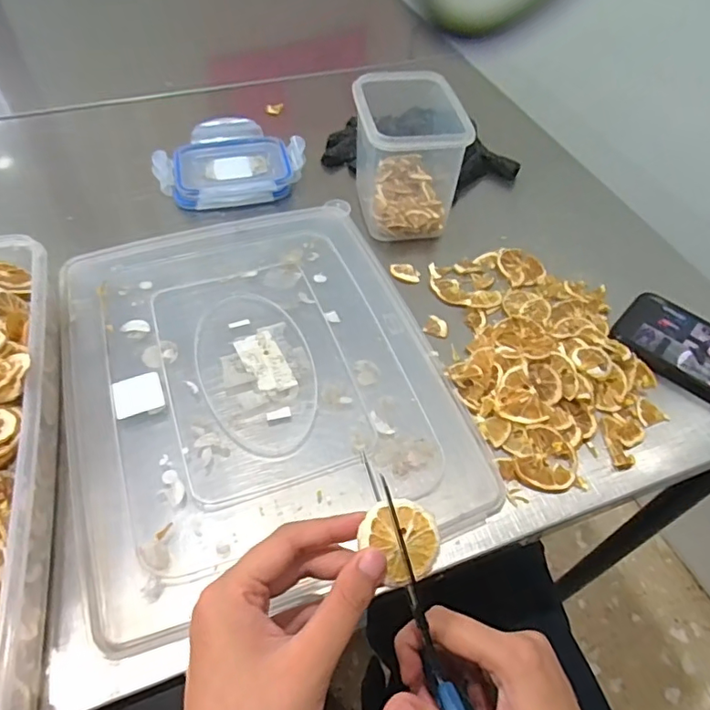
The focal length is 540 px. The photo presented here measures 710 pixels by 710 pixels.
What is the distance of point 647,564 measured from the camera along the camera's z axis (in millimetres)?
1071

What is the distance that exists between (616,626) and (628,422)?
0.80 m

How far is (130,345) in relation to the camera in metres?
0.44

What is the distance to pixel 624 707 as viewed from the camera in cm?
93.3

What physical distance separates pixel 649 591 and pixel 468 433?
2.941 ft

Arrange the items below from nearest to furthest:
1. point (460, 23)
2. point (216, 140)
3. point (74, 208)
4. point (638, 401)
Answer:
point (638, 401)
point (216, 140)
point (460, 23)
point (74, 208)

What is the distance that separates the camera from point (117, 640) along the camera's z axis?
0.32 m

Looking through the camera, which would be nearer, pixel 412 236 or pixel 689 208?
pixel 412 236

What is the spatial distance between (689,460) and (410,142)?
0.34 m

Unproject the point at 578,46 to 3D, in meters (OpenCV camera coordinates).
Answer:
(0.512, -0.707, 1.230)

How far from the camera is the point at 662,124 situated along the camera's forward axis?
45.75 inches

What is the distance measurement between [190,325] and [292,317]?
0.286 feet

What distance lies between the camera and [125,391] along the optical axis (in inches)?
16.24

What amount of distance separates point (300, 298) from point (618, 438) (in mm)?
283

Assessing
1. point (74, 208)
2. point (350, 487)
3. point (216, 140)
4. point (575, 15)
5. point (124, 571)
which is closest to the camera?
point (124, 571)

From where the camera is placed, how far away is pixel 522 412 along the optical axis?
0.41 m

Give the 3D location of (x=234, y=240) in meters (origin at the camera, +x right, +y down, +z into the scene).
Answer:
(-0.120, -0.114, 0.531)

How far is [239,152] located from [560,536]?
0.97m

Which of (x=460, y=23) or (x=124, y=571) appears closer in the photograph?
(x=124, y=571)

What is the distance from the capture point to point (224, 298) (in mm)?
480

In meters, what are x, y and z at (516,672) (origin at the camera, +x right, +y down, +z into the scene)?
(0.080, 0.157, 0.265)

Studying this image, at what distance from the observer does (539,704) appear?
25.7 centimetres

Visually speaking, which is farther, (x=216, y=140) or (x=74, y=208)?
(x=74, y=208)
